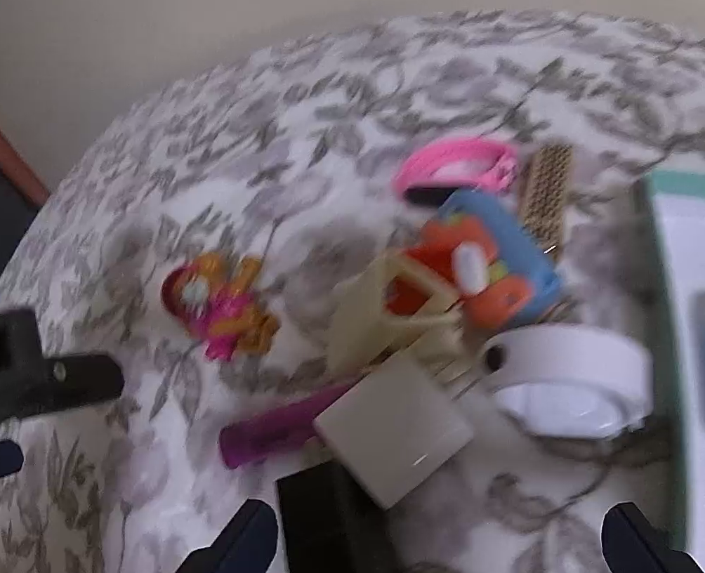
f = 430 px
### Checking: how far is the purple bar located at column 281, row 432 from my camera right now in inches?
~6.9 inches

### How far away does the black box located at column 338, row 548 sit from the point where this was shot in inches?
~4.4 inches

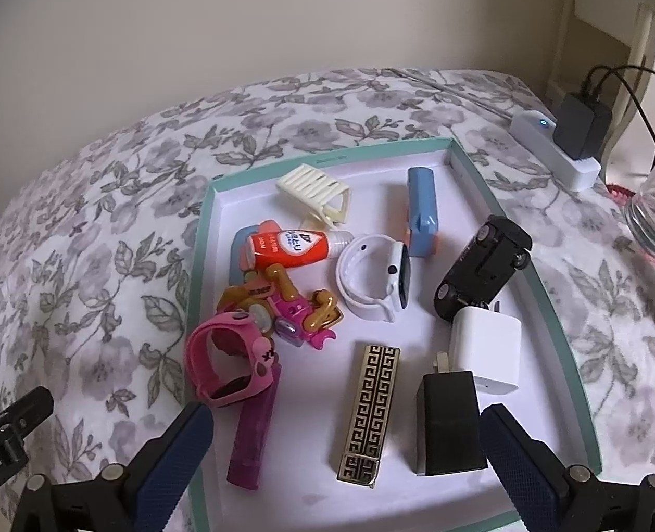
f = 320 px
### Checking: how far is the flat gold-and-black patterned bar located at column 372, row 415 from my camera right now in inches?
~6.1 inches

### How far away does the white cube charger located at column 486, row 353 sit from the point where this was shot in inches?
~6.0 inches

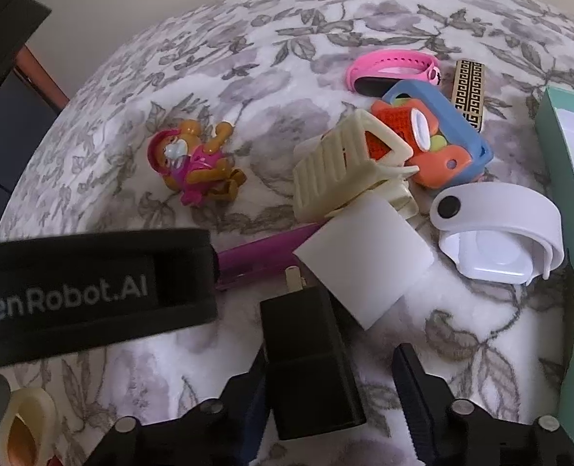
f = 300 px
### Checking: how far is point column 93, row 182 from my camera right now in inches?
~10.6 inches

### How far away does point column 449, row 400 sit from the point where this was shot in inches?
~2.8 inches

